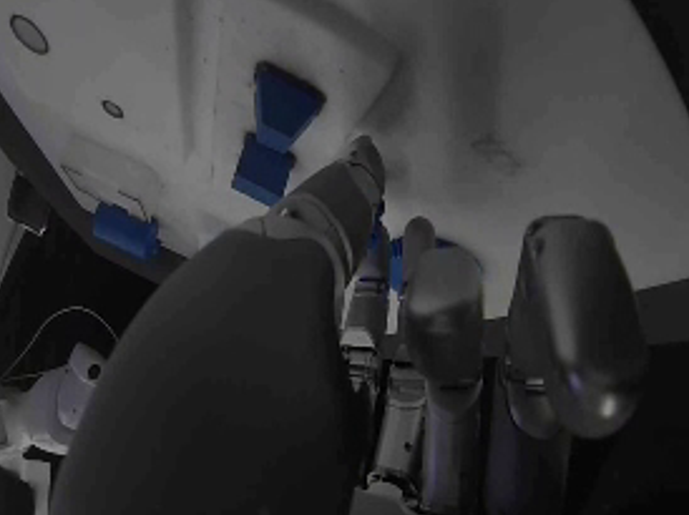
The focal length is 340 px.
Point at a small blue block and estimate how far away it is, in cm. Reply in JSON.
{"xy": [285, 106], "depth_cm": 10.1}
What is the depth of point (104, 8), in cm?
9.4
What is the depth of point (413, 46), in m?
0.09
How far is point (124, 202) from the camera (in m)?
0.23
